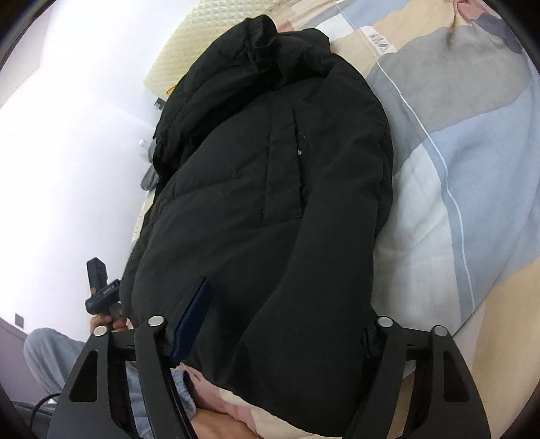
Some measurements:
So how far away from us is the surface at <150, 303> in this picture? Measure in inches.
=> 5.9 inches
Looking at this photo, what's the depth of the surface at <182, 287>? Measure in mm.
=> 143 millimetres
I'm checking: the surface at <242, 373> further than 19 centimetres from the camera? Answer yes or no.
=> no
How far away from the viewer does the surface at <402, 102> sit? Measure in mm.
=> 130 millimetres
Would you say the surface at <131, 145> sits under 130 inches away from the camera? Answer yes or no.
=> yes
